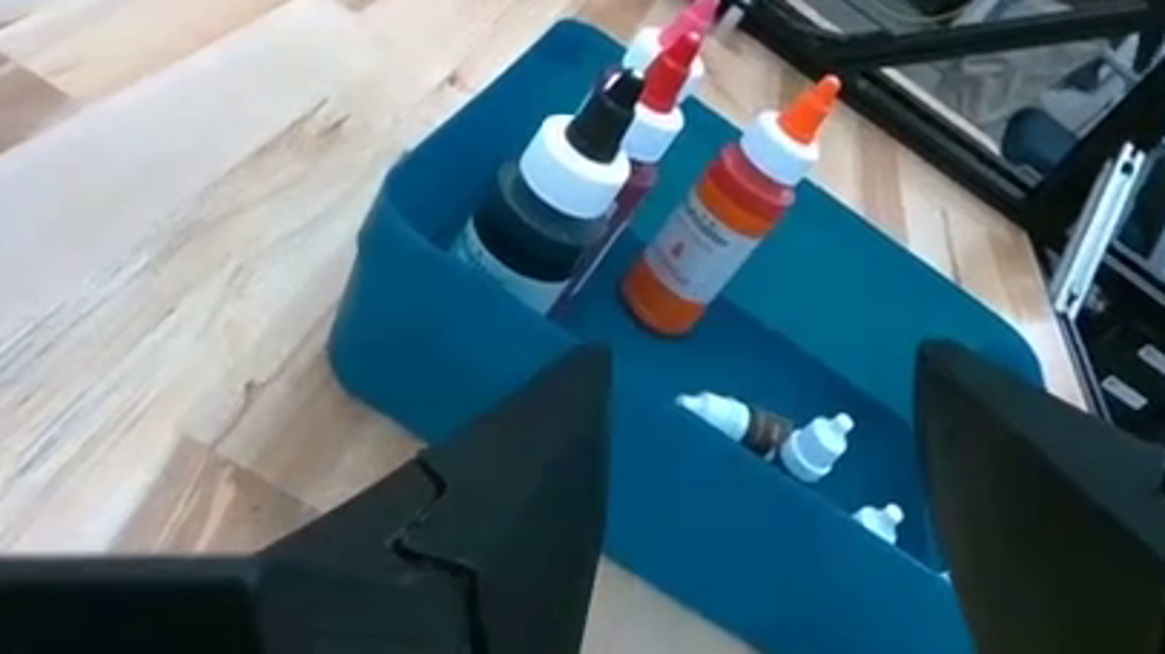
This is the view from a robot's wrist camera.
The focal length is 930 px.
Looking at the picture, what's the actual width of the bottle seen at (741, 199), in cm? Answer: That'd be about 3.0 centimetres.
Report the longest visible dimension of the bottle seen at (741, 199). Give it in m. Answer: About 0.123 metres.
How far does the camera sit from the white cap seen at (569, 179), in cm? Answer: Roughly 24.6 centimetres.
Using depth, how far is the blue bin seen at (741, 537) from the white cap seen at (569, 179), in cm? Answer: Looks like 11.3 centimetres.
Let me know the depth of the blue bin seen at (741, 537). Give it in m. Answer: 0.265 metres from the camera.
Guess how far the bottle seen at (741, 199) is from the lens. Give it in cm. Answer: 34.2 centimetres from the camera.
